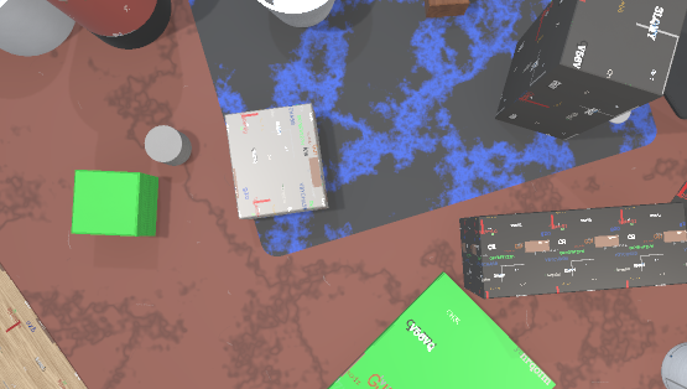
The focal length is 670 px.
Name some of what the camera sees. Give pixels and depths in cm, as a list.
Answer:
- box [596, 48]: 40.0 cm

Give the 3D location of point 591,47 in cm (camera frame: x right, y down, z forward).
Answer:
(15.2, -9.0, 40.0)

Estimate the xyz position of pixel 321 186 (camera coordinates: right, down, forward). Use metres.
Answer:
(-0.018, -0.007, 0.560)

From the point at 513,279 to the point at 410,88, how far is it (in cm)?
20.7

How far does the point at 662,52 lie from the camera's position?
0.399 meters

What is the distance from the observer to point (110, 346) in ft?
1.979

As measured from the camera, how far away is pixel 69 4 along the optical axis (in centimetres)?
49.8

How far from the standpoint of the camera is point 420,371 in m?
0.582

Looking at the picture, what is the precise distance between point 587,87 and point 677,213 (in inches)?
5.72

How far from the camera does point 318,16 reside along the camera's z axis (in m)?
0.579

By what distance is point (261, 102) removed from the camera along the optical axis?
610 mm

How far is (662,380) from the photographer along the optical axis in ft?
1.906

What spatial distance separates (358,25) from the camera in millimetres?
612
